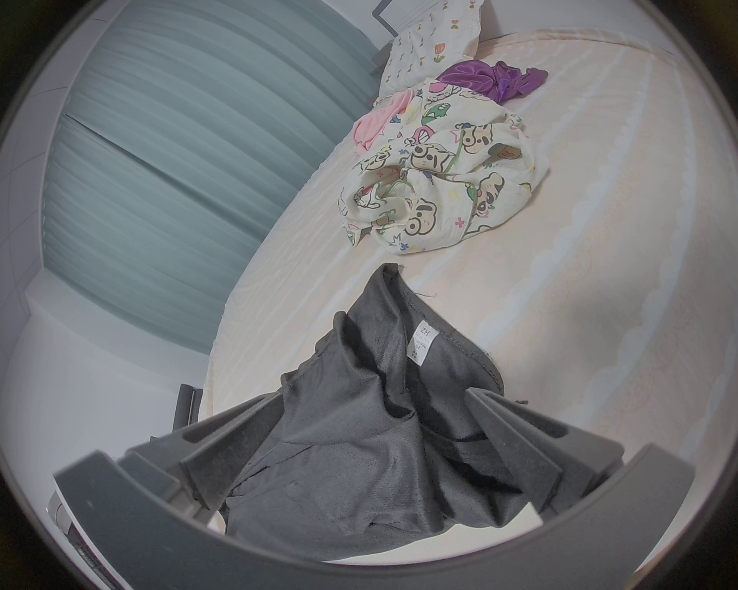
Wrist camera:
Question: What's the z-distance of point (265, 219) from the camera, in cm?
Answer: 133.6

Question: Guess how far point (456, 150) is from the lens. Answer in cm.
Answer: 17.0

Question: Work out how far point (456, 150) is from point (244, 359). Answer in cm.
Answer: 57.4

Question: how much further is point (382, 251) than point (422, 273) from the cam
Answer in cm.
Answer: 5.3

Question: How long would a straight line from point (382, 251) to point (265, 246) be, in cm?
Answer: 91.2

